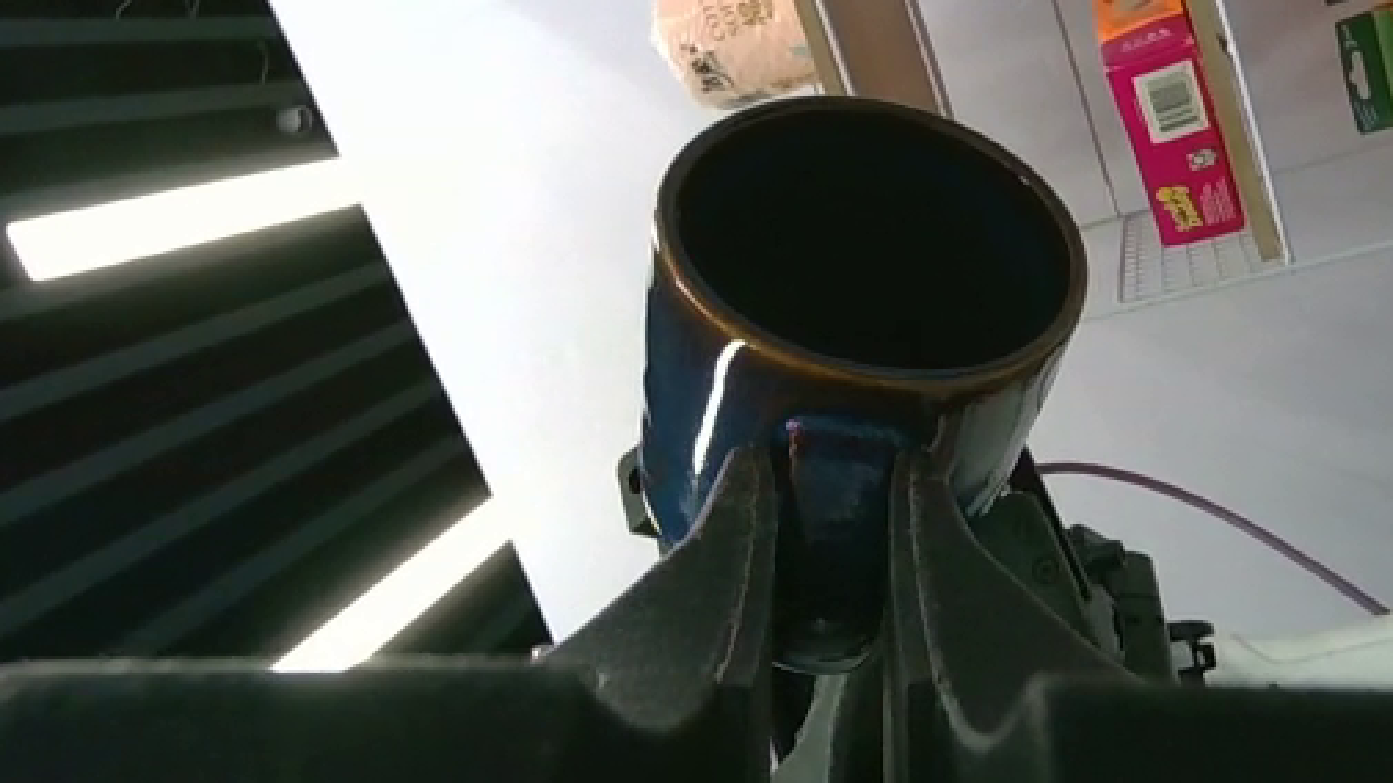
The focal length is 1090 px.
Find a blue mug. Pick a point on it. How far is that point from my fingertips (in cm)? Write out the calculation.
Where the fingertips would meet: pixel (840, 471), depth ~ 14.9 cm
Blue mug: pixel (864, 293), depth ~ 19.4 cm
Ahead = object depth - fingertip depth = 19.4 - 14.9 = 4.5 cm
Right of the fingertips ~ 0.4 cm
Down from the fingertips ~ -2.6 cm
Total distance = sqrt(ahead**2 + right**2 + down**2) = sqrt(4.5**2 + 0.4**2 + (-2.6)**2) = 5.2 cm
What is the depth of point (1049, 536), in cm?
24.5
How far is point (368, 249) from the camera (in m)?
2.735
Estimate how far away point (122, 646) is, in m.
1.912
